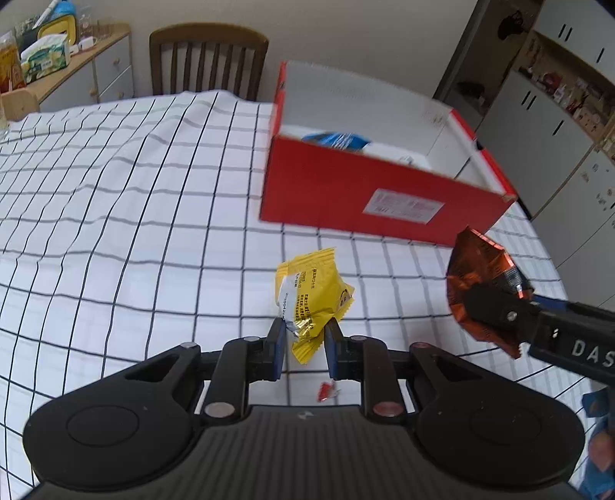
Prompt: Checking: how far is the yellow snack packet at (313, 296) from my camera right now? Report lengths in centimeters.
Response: about 14.1 cm

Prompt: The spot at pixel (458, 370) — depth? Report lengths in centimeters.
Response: about 7.7 cm

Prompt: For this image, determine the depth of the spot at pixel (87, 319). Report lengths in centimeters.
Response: about 19.1 cm

